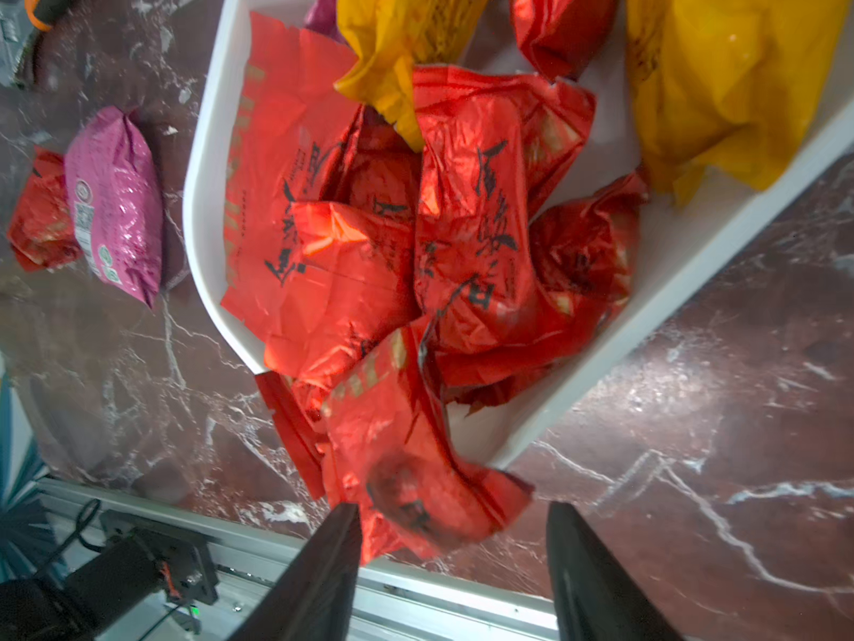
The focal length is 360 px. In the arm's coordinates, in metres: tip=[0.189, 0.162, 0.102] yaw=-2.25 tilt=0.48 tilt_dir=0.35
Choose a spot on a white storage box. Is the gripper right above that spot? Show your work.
White storage box: pixel (718, 228)
Spot straight below the gripper: (453, 521)
Gap right in the picture ≈ 0.053 m
Gap up in the picture ≈ 0.071 m
Picture right, in the arm's axes = (cos(yaw), sin(yaw)) = (cos(-2.25), sin(-2.25)) = (-0.628, -0.778)
Picture up, in the arm's axes = (-sin(yaw), cos(yaw)) = (0.778, -0.628)
Move = gap right * picture right + gap up * picture up = 0.053 * (-0.628, -0.778) + 0.071 * (0.778, -0.628) = (0.022, -0.086) m
Goal = tip + move = (0.189, 0.162) + (0.022, -0.086) = (0.211, 0.076) m
Distance to move = sqrt(0.022^2 + (-0.086)^2) = 0.089 m
Lined up (within 0.02 m)? 0.089 >= 0.02, so no
